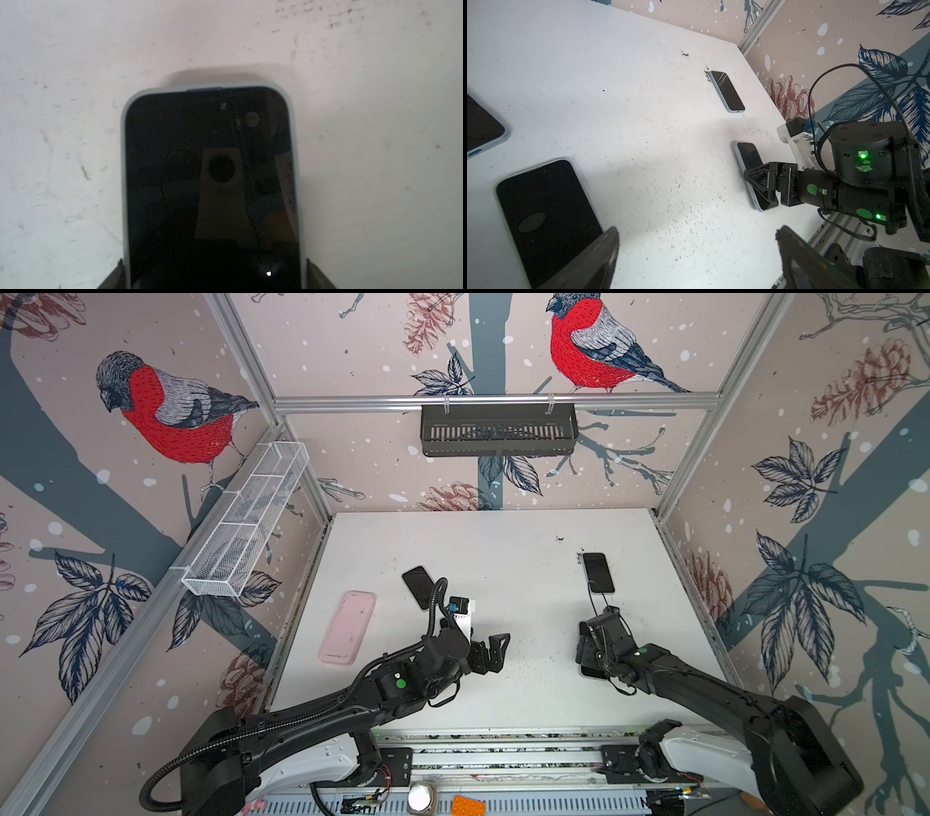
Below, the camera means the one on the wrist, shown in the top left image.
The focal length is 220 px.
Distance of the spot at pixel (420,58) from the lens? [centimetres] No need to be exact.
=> approximately 12 cm
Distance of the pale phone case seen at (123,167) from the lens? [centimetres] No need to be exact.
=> approximately 9 cm
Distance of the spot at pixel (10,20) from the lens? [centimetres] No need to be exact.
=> approximately 12 cm
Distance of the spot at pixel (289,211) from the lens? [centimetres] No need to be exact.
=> approximately 9 cm
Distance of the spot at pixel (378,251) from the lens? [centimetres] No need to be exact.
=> approximately 11 cm
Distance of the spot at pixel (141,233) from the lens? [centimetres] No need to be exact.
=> approximately 9 cm
